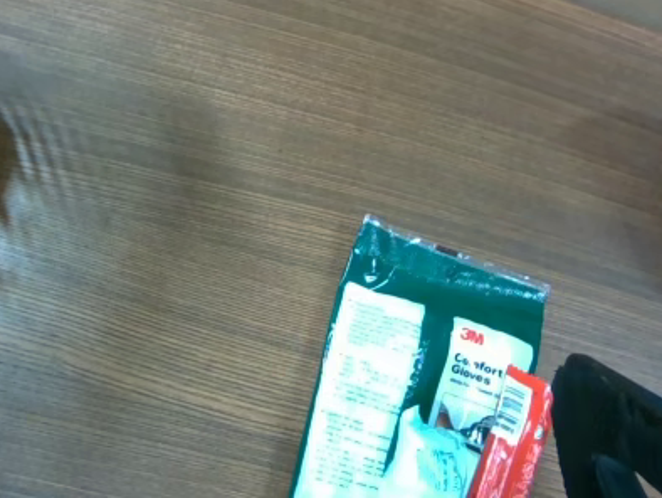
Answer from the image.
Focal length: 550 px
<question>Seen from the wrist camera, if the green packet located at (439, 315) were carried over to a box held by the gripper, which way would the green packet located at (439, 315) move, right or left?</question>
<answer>left</answer>
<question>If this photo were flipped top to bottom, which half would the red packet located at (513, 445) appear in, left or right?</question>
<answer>right</answer>
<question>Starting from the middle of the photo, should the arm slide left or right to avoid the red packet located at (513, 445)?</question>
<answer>left</answer>
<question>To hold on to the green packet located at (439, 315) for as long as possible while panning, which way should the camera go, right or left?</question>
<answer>right</answer>
